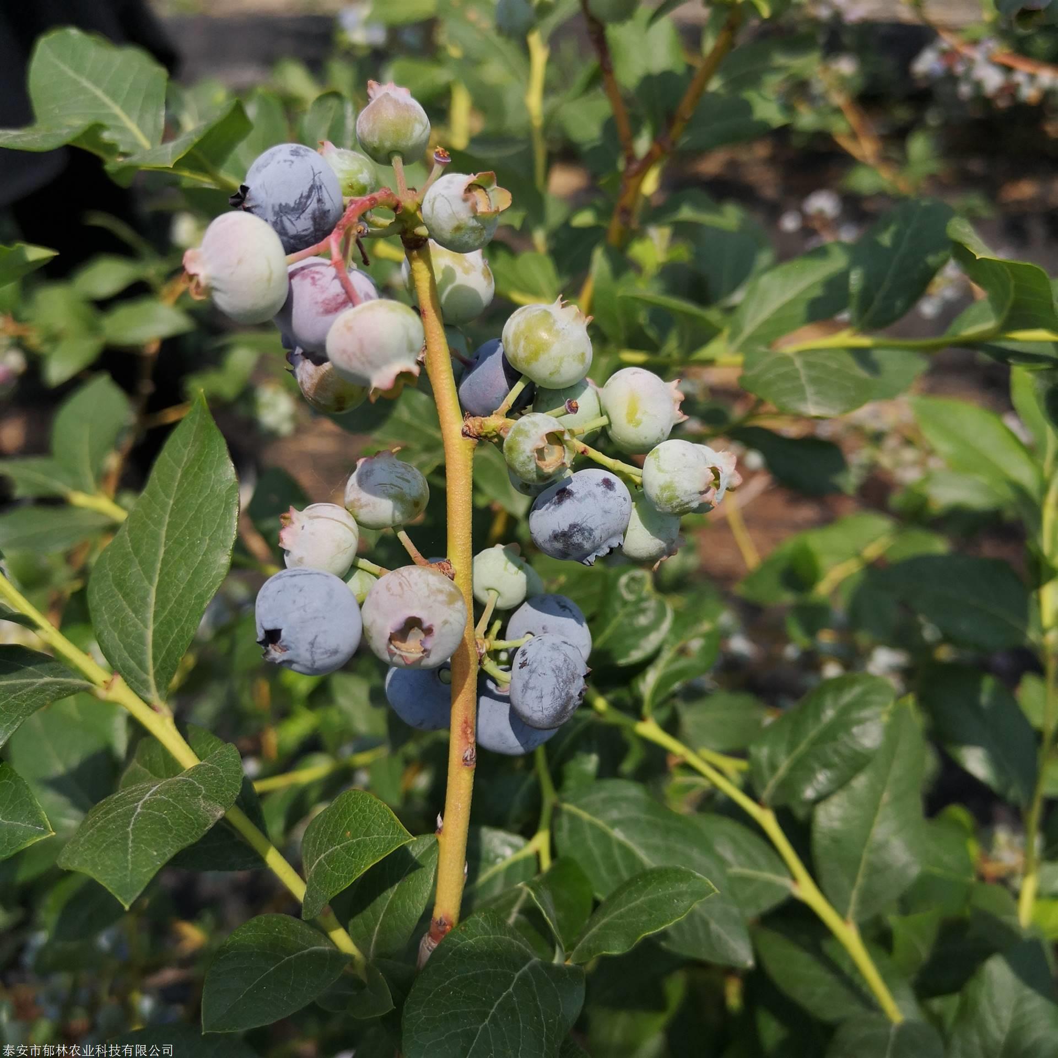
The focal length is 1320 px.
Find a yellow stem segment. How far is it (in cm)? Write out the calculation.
Location: (463, 579)
Edges: (420, 240), (441, 939)
Apparent span = √((441 - 420)² + (939 - 240)²) = 699 px
Real span ≈ 9.4 cm
Depth = focal length · real span / apparent span = 1320 · 9.4 / 699 = 17.8 cm
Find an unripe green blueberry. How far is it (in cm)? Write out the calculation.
Location: (240, 268)
Edges: (216, 218), (265, 318)
Apparent span = √((265 - 216)² + (318 - 218)²) = 111 px
Real span ≈ 1.4 cm
Depth = focal length · real span / apparent span = 1320 · 1.4 / 111 = 16.6 cm
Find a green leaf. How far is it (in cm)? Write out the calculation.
Location: (166, 556)
Edges: (130, 686), (204, 404)
Apparent span = √((204 - 130)² + (686 - 404)²) = 292 px
Real span ≈ 4.4 cm
Depth = focal length · real span / apparent span = 1320 · 4.4 / 292 = 19.9 cm
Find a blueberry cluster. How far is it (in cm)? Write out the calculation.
Location: (496, 408)
Edges: (327, 143), (555, 730)
Apparent span = √((555 - 327)² + (730 - 143)²) = 630 px
Real span ≈ 8.6 cm
Depth = focal length · real span / apparent span = 1320 · 8.6 / 630 = 18.0 cm
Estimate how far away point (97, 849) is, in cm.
16.7
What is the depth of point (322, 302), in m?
0.175
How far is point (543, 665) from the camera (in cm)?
18.0
